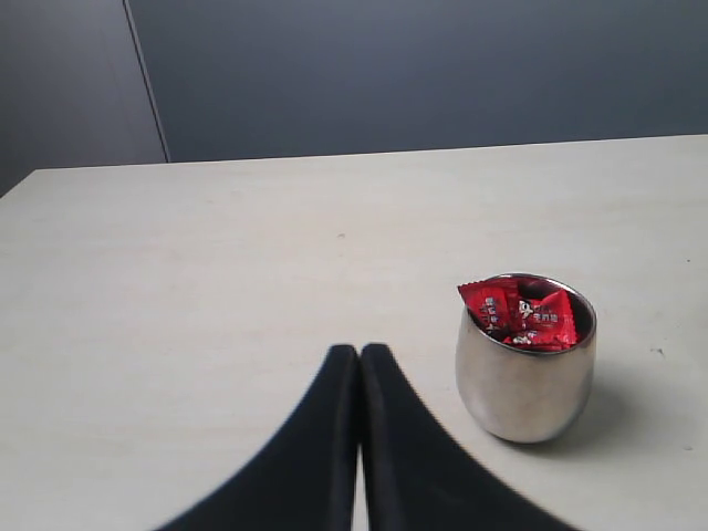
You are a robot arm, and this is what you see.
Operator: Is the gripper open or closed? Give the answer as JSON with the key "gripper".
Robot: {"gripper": "closed"}
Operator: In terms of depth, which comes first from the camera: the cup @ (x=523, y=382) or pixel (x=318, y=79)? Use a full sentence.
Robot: Of the cup @ (x=523, y=382) and pixel (x=318, y=79), the camera is closer to the cup @ (x=523, y=382).
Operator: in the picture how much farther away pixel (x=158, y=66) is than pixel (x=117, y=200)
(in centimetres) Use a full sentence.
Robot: Along the depth axis, pixel (x=158, y=66) lies beyond pixel (x=117, y=200) by 29.7 centimeters.
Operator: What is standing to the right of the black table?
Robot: The table is pale, not black.
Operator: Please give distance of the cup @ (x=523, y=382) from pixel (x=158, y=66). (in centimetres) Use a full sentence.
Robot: Between the cup @ (x=523, y=382) and pixel (x=158, y=66), the distance is 86.2 centimeters.
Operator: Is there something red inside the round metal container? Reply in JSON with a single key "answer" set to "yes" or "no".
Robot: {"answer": "yes"}
